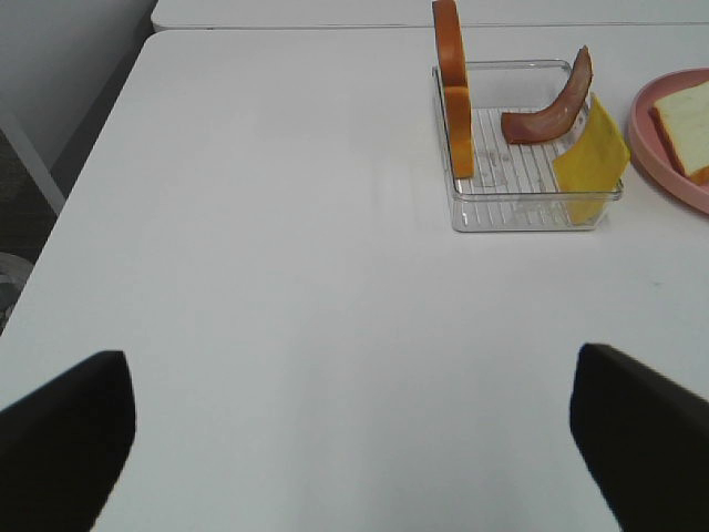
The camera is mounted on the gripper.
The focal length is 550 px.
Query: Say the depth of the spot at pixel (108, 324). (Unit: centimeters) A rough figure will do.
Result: 42 centimeters
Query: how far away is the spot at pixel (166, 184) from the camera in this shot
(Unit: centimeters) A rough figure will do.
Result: 52 centimeters
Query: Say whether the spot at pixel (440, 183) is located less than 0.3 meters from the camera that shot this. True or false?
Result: false
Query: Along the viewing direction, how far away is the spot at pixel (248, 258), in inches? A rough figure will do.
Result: 18 inches
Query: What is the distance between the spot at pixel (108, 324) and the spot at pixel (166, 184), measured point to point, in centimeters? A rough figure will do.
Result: 15 centimeters
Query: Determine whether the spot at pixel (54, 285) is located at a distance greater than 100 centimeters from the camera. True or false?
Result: false
